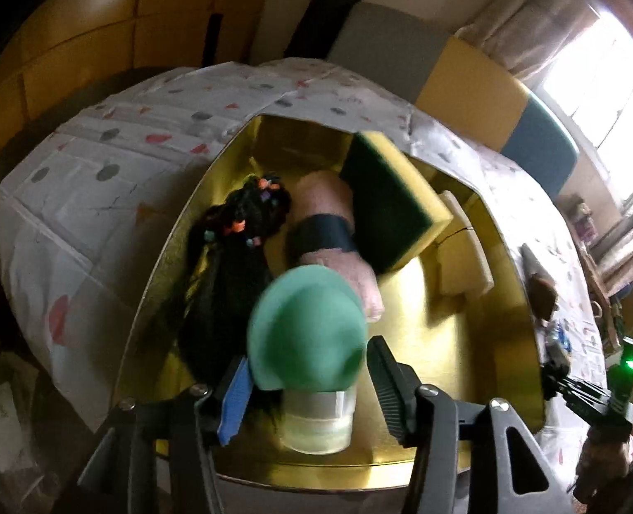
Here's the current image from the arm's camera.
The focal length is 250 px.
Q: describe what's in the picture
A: A gripper hovers over a shiny gold tray on a patterned cloth, holding a green-capped bottle, a rolled pink towel, a sponge, a bundle of black hair-like strands and a beige item.
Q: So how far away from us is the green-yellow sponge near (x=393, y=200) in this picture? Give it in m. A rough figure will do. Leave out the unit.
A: 0.17
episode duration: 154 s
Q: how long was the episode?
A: 154 s
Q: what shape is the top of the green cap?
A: round, domed
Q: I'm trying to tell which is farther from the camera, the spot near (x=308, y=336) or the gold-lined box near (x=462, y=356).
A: gold-lined box
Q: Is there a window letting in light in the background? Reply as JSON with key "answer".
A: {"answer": "yes"}
